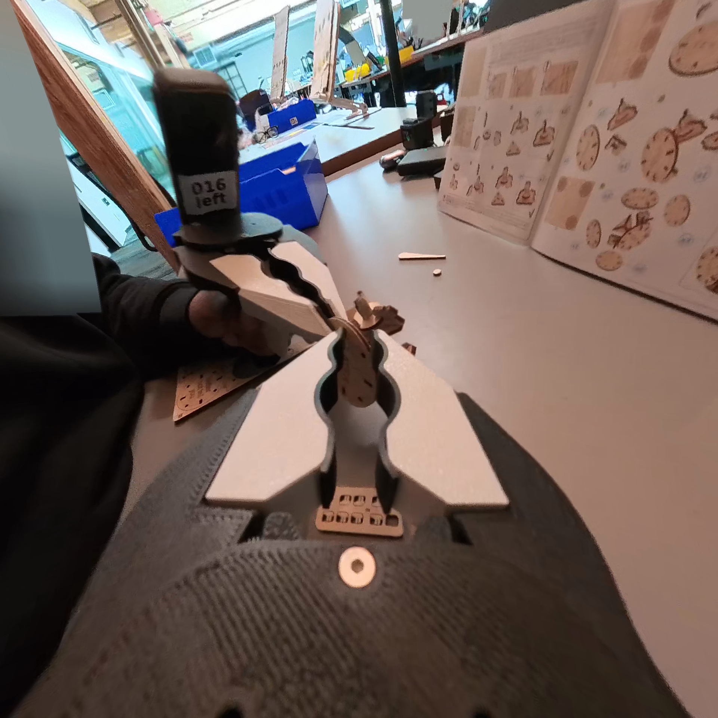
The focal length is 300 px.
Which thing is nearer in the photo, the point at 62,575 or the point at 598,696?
the point at 598,696

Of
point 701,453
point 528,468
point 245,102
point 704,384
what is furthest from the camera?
point 245,102

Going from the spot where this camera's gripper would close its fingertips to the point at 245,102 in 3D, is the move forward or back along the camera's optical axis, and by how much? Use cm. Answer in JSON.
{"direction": "forward", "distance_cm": 189.5}

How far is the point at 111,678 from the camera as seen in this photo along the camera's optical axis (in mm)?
39

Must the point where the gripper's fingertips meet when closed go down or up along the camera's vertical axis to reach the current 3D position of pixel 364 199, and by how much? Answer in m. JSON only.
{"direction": "up", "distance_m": 0.287}

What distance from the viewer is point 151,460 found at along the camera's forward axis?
0.262 meters

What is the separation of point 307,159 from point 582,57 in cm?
40.9

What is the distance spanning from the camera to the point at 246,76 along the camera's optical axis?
4.859 m

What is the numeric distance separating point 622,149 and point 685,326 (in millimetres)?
134

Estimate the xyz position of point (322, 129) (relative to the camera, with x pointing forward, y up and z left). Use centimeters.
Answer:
(122.8, 93.5, 14.7)

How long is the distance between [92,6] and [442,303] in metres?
7.550

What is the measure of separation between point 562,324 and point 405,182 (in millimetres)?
457

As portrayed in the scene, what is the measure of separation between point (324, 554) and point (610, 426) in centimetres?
19.1

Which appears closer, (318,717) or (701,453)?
(318,717)

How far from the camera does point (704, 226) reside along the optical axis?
18.7 cm

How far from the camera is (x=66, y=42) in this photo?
3828 mm

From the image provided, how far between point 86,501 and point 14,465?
0.161 ft

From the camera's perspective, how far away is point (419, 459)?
0.073m

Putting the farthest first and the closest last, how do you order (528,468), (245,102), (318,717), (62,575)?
(245,102) → (62,575) → (528,468) → (318,717)

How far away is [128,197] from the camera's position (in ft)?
5.248

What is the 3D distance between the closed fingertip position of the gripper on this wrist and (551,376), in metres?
0.142

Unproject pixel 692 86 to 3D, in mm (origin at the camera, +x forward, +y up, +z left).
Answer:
(180, 163, -199)

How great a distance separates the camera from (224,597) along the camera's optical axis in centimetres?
4.6

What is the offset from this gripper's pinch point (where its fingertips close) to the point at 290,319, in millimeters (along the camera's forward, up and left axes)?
(11, 7, 38)

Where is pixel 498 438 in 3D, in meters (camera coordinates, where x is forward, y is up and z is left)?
(0.079, -0.021, -0.036)

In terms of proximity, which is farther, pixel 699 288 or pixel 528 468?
pixel 699 288

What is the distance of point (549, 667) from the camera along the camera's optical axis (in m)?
0.040
